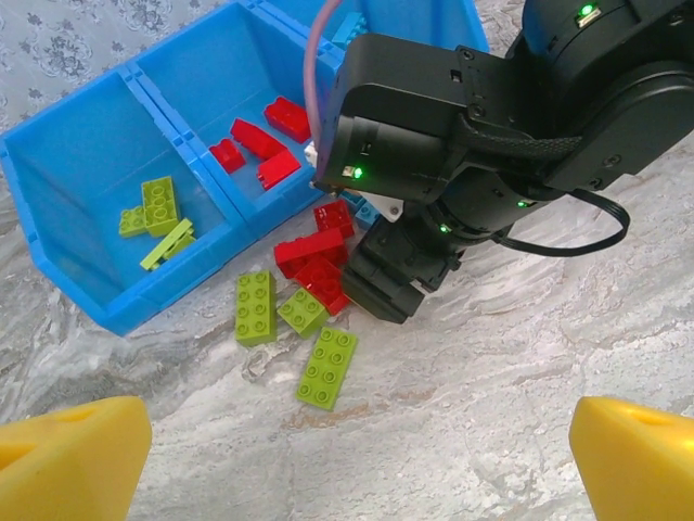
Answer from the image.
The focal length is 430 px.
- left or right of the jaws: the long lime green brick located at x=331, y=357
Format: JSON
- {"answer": "left"}
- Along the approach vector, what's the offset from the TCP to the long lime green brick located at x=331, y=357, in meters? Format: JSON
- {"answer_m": 0.210}
